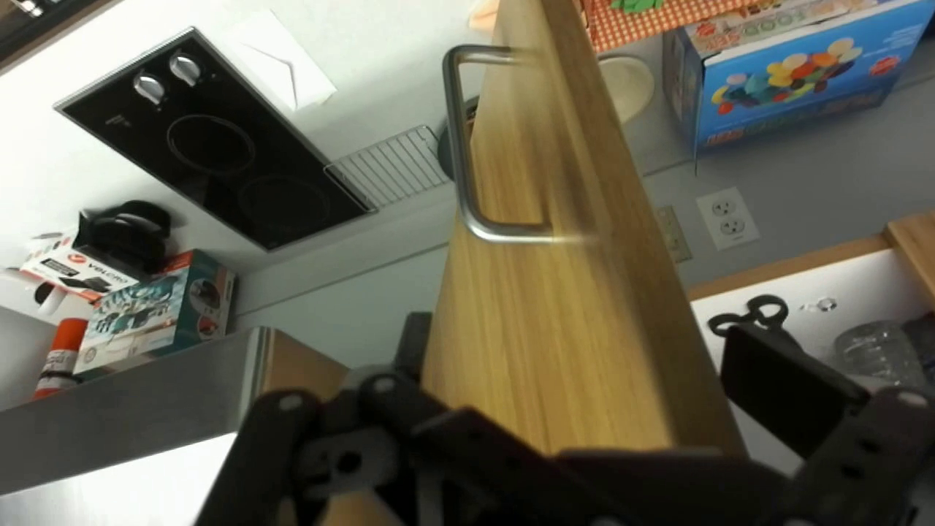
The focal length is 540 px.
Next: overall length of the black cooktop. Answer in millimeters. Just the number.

470

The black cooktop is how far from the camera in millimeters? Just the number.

892

